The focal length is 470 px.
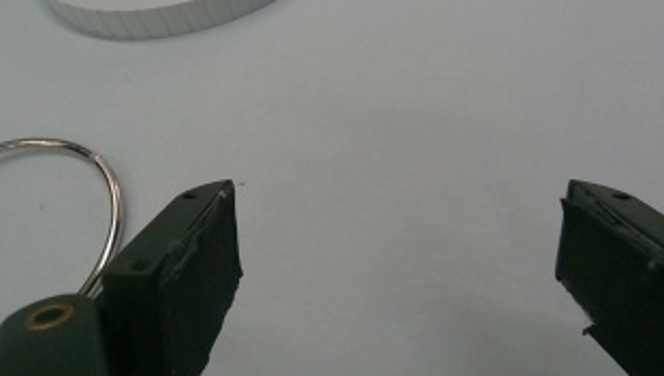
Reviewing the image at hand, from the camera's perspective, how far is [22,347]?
0.056 metres

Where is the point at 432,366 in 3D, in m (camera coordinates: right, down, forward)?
(0.028, 0.049, 0.127)

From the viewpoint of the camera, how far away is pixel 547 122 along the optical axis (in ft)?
0.539

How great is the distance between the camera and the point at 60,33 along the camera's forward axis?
236mm

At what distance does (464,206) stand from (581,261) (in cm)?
7.0

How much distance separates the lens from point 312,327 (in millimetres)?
138

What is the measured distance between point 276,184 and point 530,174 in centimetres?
8.8

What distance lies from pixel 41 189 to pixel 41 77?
0.066 meters

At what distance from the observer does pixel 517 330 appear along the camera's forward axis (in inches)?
5.07

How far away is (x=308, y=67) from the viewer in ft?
0.647

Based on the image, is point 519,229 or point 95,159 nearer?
point 519,229

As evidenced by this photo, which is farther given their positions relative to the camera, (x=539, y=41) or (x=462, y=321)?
(x=539, y=41)

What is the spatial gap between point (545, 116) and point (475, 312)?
0.262 ft

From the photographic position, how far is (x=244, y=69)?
202 mm

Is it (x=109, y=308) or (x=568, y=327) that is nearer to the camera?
(x=109, y=308)

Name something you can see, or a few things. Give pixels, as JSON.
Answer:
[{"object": "ring", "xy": [24, 246]}]

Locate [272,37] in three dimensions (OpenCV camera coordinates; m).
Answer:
(-0.027, -0.068, 0.211)

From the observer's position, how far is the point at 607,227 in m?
0.075
